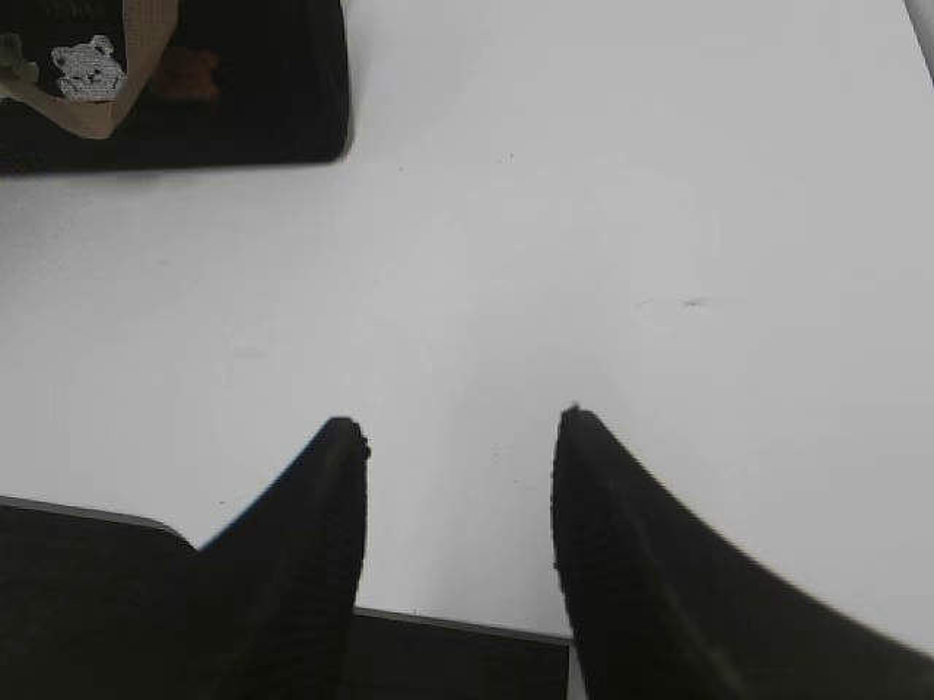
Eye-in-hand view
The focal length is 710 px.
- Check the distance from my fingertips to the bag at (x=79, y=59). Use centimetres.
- 36.7cm.
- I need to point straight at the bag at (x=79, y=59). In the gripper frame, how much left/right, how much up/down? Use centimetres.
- 19.5cm left, 4.3cm up.
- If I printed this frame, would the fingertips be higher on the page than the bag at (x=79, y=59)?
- No.
